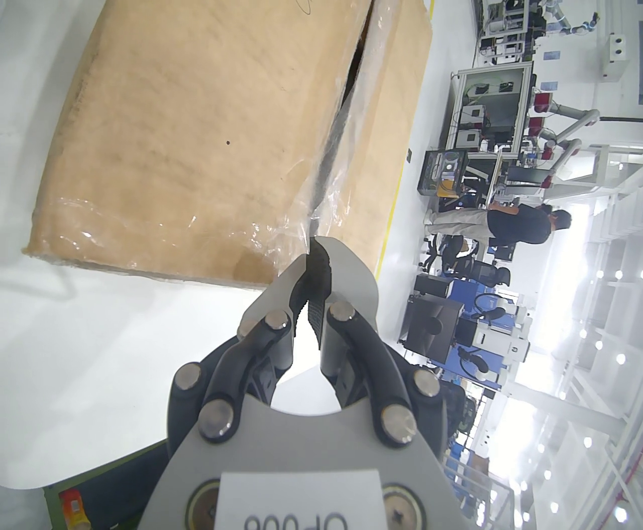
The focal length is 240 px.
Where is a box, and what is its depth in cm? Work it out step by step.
Location: (202, 150)
Edges: (68, 92), (320, 160)
Span in the image = √((320 − 68)² + (160 − 92)²) = 261 px
Real span ≈ 12.4 cm
Depth = focal length × real span ÷ span in the image = 240 × 12.4 ÷ 261 = 11.4 cm
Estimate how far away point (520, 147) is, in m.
2.500
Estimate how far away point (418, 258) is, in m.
3.450
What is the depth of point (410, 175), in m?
2.500
